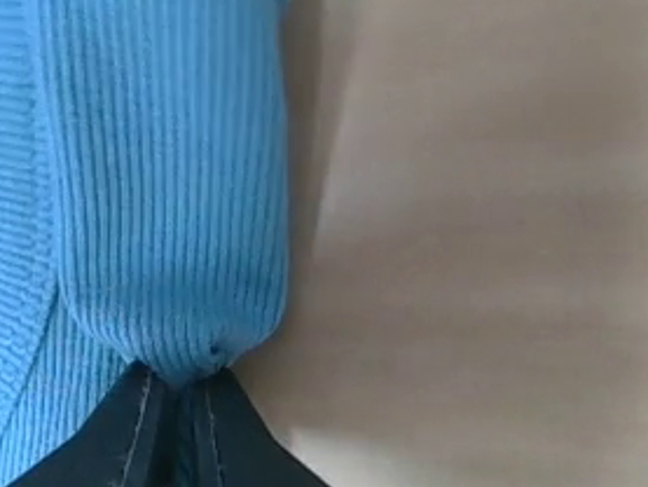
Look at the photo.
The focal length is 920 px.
Quick check: how far is the point at (x=253, y=92) from the point at (x=71, y=232)? Report lengths in mm. Tell me briefly. Measured point to point, the point at (x=253, y=92) and the point at (x=71, y=232) are 32mm apart.
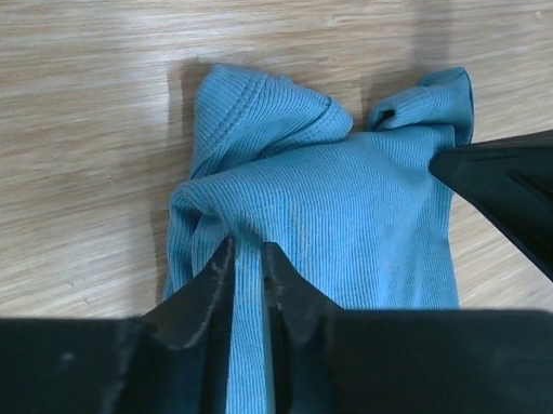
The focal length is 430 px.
Quick check: how far is the point at (x=37, y=114) from the point at (x=365, y=246)? Report lengths in mm. Tell me briefly. Measured point to point, the point at (x=37, y=114) and the point at (x=365, y=246) are 135mm apart.
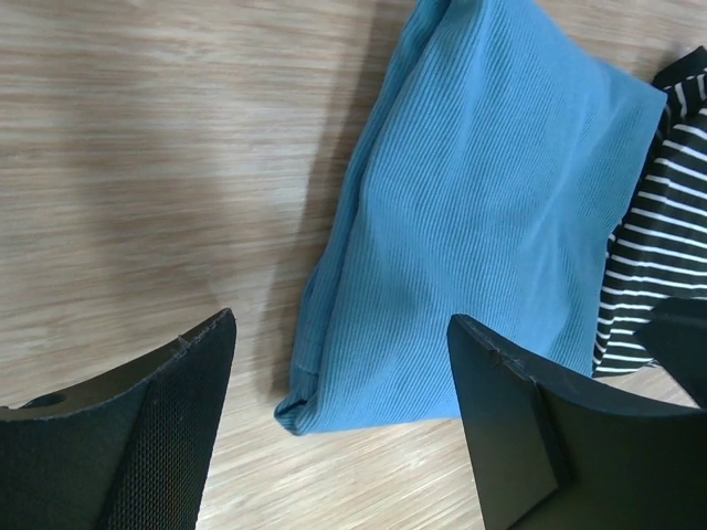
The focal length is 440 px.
Quick check: how far is the point at (x=456, y=194) from the point at (x=497, y=368)? Report lengths in mm. Tell me briefly. Measured point to point, the point at (x=456, y=194) and the point at (x=497, y=368) are 77mm apart.
